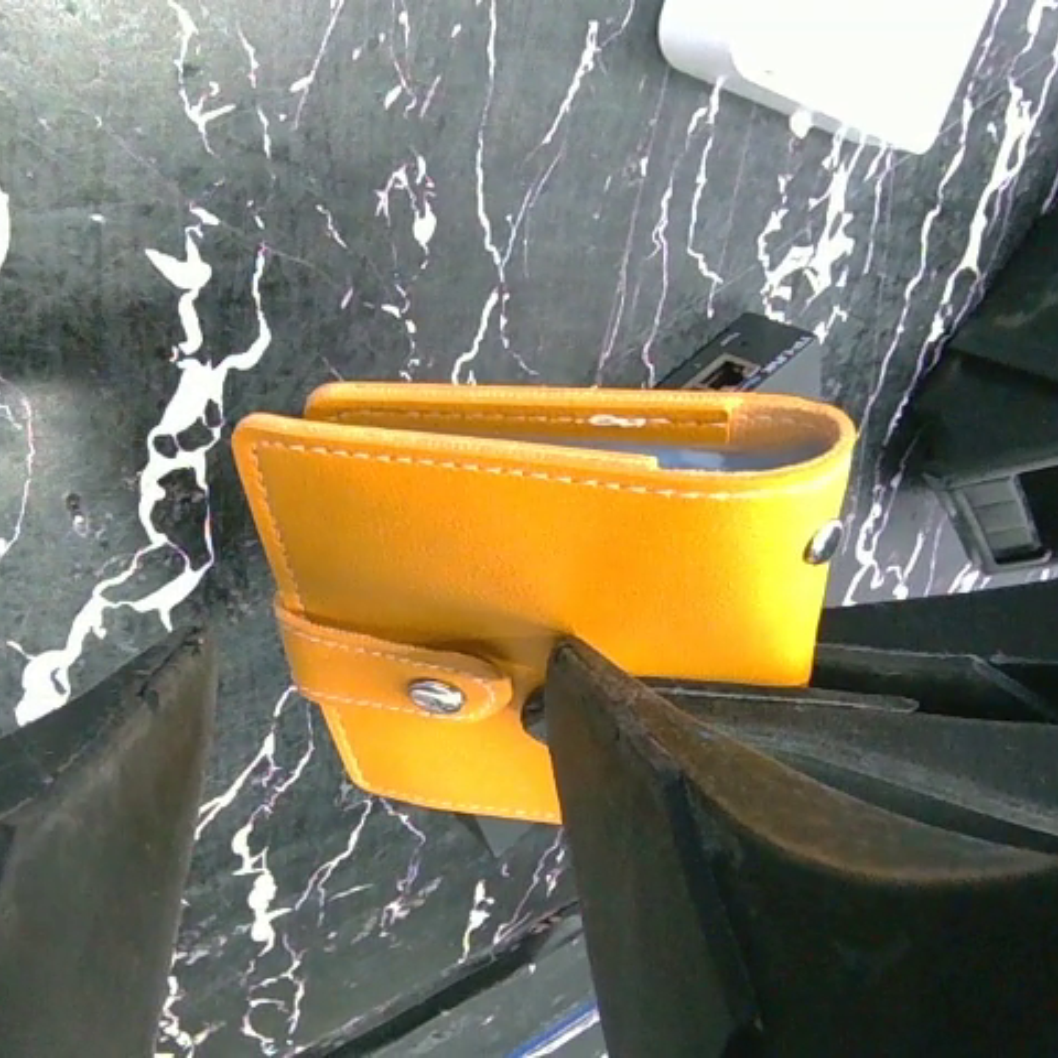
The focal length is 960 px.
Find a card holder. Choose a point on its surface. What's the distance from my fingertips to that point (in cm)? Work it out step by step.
Where the fingertips would meet: pixel (375, 651), depth ≈ 14.9 cm
Card holder: pixel (488, 519), depth ≈ 12.9 cm
Ahead = object depth - fingertip depth = 12.9 - 14.9 = -2.0 cm
Right of the fingertips ≈ 1.6 cm
Down from the fingertips ≈ -2.0 cm
Straight-line distance = √(ahead² + right² + down²) = √((-2.0)² + 1.6² + (-2.0)²) = 3.2 cm
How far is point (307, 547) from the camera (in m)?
0.15
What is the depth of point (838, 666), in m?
0.14
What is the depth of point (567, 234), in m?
0.23
